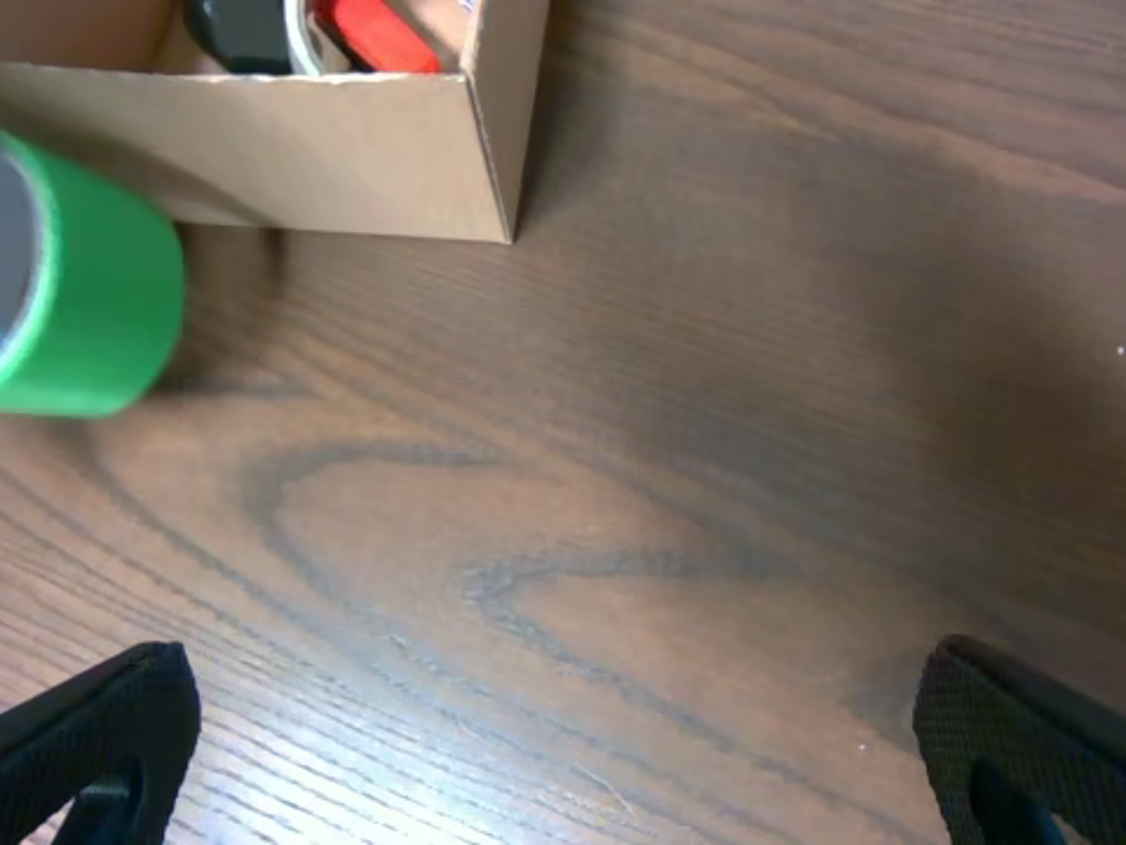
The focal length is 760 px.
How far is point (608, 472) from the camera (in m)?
0.28
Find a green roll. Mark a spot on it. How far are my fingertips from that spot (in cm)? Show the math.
Where the fingertips would meet: at (549, 698), depth ≈ 9.5 cm
Green roll: at (24, 254), depth ≈ 23.5 cm
Ahead = object depth − fingertip depth = 23.5 − 9.5 = 14.0 cm
Right of the fingertips ≈ -16.4 cm
Down from the fingertips ≈ -8.6 cm
Total distance = √(ahead² + right² + down²) = √(14.0² + (-16.4)² + (-8.6)²) = 23.2 cm
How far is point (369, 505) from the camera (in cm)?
28.8
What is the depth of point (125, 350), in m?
0.25
